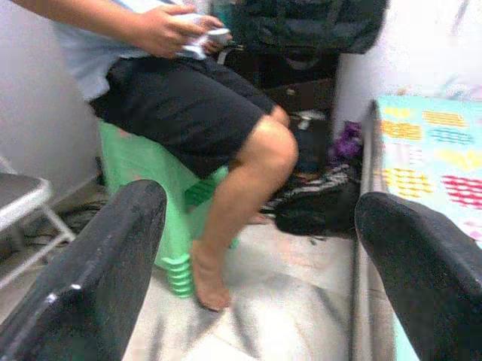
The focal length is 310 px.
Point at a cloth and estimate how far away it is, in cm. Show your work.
Pixel: (188, 104)
Opposite edges: (115, 64), (244, 141)
Size in the image = √((244 − 115)² + (141 − 64)²) = 150 px
Real size ≈ 31.2 cm
Distance = focal length × real size / size in the image = 310 × 31.2 / 150 = 64.5 cm
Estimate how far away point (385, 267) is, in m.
0.087
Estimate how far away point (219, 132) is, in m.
0.609
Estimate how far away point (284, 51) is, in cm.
100.4
